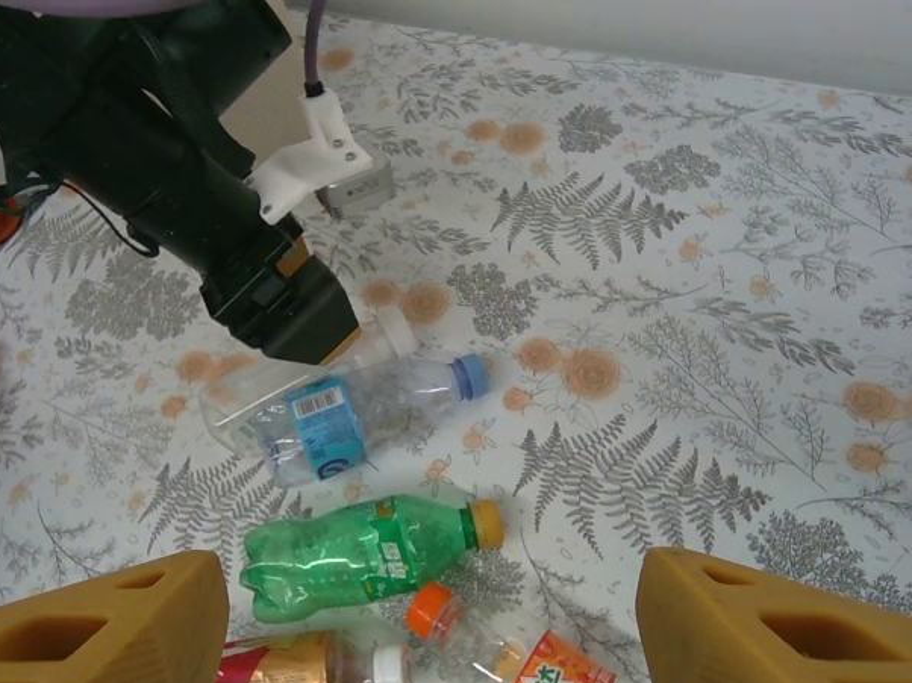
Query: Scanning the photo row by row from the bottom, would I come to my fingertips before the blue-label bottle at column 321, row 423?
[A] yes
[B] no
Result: [A]
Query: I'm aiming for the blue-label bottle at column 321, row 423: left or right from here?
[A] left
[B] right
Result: [A]
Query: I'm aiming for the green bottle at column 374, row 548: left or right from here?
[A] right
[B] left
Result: [B]
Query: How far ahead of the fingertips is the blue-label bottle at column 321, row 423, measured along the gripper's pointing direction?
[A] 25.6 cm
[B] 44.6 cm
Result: [A]
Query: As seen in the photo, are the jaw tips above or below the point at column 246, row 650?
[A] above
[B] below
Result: [A]
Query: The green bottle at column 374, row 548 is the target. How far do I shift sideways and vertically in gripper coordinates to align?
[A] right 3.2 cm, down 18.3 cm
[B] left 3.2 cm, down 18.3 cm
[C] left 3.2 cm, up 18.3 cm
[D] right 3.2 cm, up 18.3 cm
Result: [B]
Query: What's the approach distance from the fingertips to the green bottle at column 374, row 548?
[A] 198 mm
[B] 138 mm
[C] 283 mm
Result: [A]
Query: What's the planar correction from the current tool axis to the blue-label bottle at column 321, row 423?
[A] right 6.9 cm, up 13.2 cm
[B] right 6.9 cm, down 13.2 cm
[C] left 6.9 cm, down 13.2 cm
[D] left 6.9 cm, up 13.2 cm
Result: [C]
